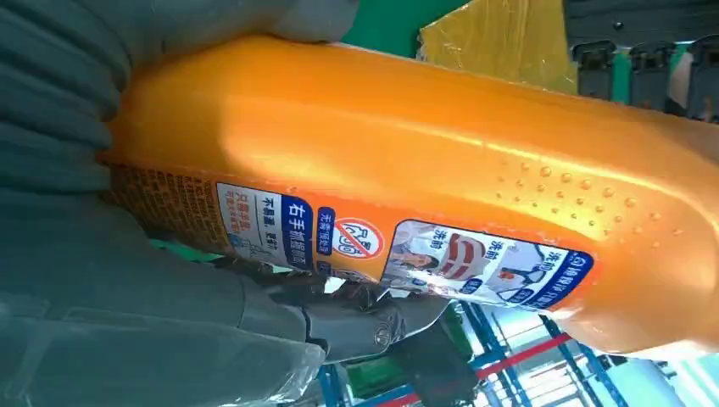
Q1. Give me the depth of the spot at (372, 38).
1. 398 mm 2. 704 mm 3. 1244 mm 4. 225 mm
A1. 1

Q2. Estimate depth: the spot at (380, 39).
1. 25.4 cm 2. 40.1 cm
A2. 2

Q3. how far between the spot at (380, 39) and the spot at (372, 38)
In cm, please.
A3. 0.9 cm

